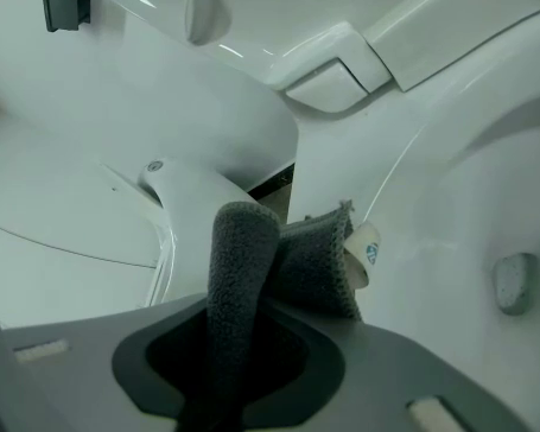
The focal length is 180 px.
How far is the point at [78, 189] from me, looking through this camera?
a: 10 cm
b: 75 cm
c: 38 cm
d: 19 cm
b
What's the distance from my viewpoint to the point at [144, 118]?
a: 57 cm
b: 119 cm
a
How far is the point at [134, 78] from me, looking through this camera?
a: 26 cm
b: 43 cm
b
